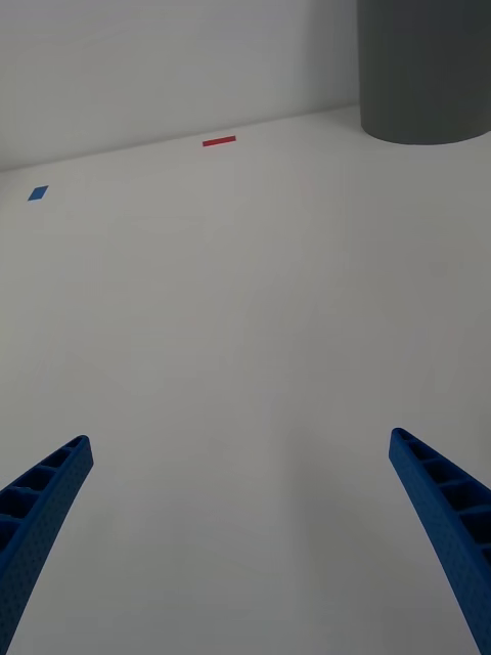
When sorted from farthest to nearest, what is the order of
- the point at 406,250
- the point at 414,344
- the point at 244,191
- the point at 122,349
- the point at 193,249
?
the point at 244,191 > the point at 193,249 > the point at 406,250 > the point at 122,349 > the point at 414,344

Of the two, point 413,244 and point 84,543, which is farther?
point 413,244

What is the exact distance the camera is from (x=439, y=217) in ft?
1.119

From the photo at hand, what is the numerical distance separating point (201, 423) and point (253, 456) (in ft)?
0.122

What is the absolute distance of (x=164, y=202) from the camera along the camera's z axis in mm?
431

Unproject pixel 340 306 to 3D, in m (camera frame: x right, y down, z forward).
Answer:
(0.067, -0.016, 0.279)

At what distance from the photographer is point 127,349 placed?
277mm

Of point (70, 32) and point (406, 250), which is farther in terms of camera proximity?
point (70, 32)

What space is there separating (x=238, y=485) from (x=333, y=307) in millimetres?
141

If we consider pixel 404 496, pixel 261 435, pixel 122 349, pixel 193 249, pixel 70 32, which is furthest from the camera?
pixel 70 32

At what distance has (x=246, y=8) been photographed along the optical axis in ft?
1.539

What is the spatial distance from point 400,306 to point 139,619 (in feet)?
0.742

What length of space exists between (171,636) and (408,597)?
90mm

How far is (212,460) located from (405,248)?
225 millimetres

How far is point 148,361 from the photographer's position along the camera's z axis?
0.869ft

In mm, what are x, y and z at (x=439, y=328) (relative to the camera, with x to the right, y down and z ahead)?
(122, -1, 251)

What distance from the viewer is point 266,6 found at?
47.0 cm

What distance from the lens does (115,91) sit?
1.688ft

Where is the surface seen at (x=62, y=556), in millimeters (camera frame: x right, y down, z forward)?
(-81, 101, 178)

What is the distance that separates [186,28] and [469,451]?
0.537m

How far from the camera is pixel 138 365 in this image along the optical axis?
26.4 cm

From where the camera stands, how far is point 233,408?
0.226 metres

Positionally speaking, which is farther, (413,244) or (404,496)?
(413,244)
